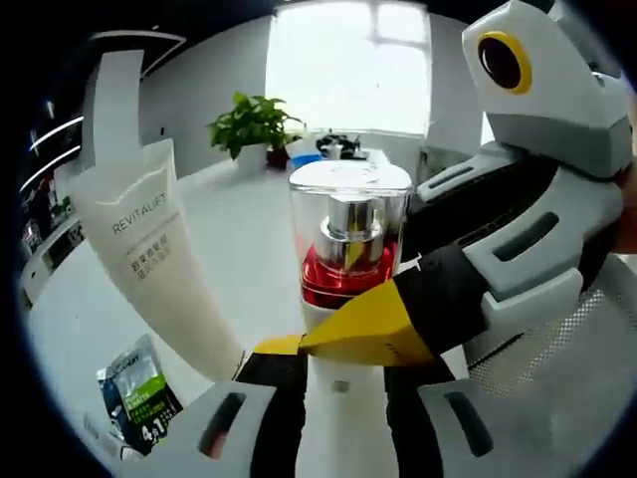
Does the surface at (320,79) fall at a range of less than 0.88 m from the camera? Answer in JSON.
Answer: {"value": false}
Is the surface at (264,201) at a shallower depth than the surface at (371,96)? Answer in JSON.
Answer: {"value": true}
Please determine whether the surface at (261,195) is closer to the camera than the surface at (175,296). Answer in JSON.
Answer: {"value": false}
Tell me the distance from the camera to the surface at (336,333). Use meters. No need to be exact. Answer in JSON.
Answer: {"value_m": 0.07}
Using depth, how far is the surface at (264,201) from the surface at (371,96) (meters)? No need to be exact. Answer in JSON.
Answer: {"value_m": 1.96}
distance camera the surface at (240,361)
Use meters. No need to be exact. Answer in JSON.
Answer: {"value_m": 0.13}
